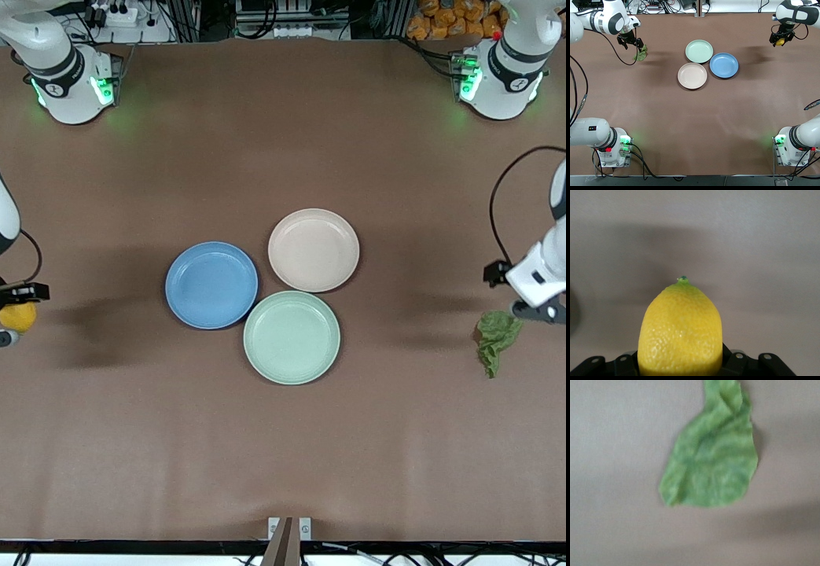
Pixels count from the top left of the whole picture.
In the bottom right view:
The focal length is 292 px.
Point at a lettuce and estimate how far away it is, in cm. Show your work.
Location: (713, 452)
Edges: (689, 422), (755, 446)
Apparent span = sqrt((755 - 689)^2 + (446 - 422)^2) = 70 px
Physical span ≈ 6.2 cm
Depth = focal length * physical span / apparent span = 292 * 6.2 / 70 = 25.9 cm
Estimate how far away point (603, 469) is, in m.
0.28
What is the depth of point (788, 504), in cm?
28.3
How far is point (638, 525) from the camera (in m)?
0.30
